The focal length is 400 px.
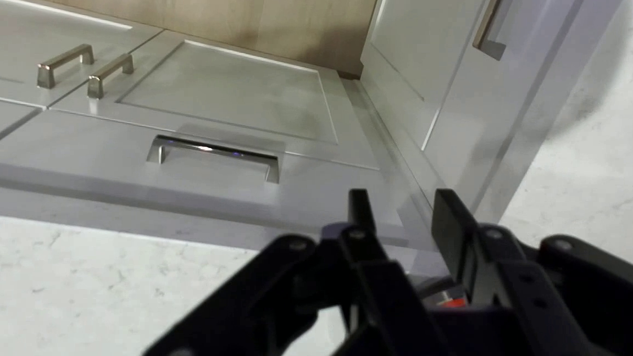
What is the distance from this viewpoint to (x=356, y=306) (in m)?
0.10

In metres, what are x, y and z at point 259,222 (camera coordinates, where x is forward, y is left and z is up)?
(0.401, 0.056, -0.044)

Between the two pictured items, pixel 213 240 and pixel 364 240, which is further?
pixel 213 240

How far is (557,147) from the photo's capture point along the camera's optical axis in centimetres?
30.9

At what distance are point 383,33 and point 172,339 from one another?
919mm

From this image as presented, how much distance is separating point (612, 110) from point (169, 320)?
0.40 metres

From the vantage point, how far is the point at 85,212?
12.93 inches

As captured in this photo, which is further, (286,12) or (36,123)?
(286,12)

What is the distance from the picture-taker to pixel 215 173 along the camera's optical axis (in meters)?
0.46

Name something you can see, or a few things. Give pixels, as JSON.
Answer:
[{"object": "red label", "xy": [453, 302]}]

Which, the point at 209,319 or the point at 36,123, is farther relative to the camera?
the point at 36,123

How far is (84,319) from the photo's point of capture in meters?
0.36

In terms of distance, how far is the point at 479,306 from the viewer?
0.10m

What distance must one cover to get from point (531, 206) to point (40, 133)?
1.637ft

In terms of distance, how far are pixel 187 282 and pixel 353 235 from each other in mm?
259

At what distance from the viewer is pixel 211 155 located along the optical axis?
0.49m

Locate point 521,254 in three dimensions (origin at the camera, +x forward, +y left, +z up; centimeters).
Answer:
(11.4, -5.9, -2.2)

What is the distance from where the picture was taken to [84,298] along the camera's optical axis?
0.34 m
